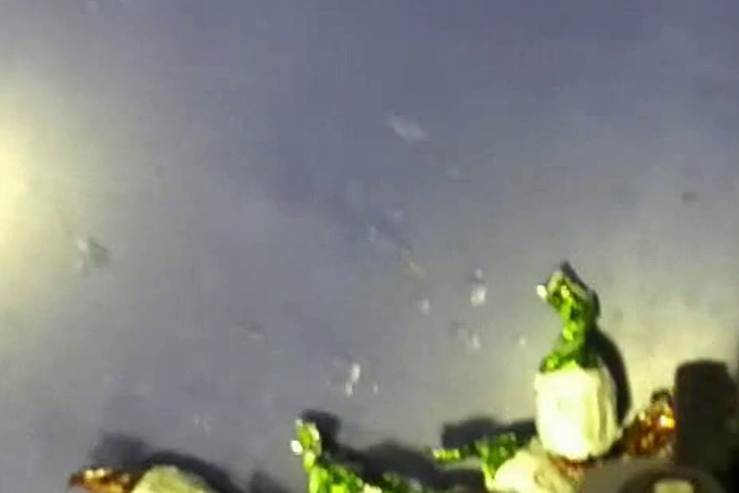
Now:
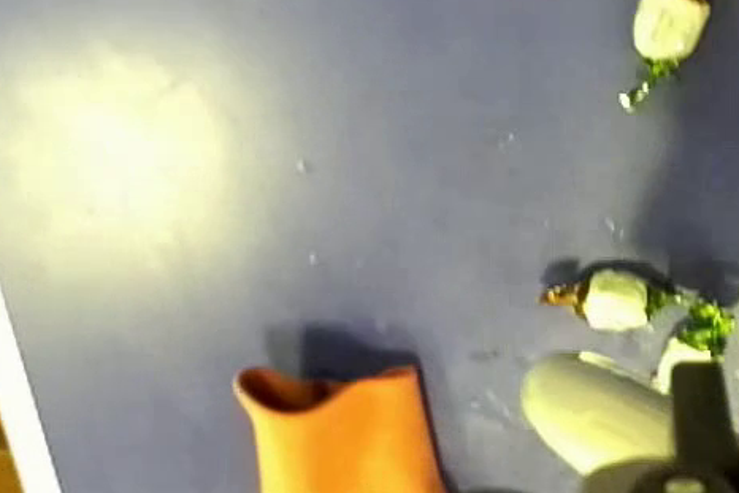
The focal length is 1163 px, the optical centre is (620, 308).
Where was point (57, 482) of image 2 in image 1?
out of view
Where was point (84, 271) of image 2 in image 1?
out of view
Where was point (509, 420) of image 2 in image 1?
out of view
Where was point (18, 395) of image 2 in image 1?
out of view
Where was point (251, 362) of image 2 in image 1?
out of view
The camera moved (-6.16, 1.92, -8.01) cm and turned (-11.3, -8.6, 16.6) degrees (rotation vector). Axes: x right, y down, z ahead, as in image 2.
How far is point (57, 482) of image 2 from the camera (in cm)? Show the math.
In image 1: out of view, so can't triangulate
Estimated depth ≈ 55.4 cm
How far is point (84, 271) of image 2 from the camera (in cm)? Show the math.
In image 1: out of view, so can't triangulate
Estimated depth ≈ 49.4 cm
